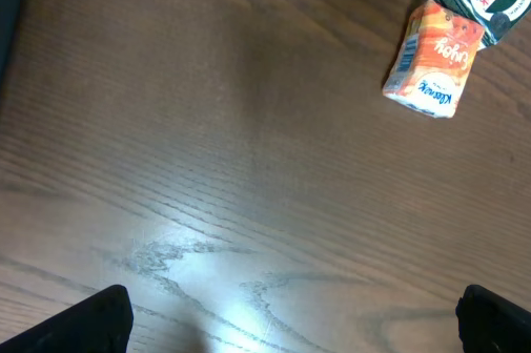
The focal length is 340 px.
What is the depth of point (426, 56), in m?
0.248
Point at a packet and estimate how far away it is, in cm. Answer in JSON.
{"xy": [497, 11], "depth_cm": 25.4}
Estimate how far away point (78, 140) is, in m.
0.251
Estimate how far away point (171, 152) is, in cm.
26.3
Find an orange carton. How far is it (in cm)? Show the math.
Location: (440, 46)
Opposite edges: (401, 46), (468, 72)
Apparent size = √((468 − 401)² + (72 − 46)²) = 72 px
Actual size ≈ 5.3 cm
Depth = focal length × actual size ÷ apparent size = 340 × 5.3 ÷ 72 = 25.0 cm
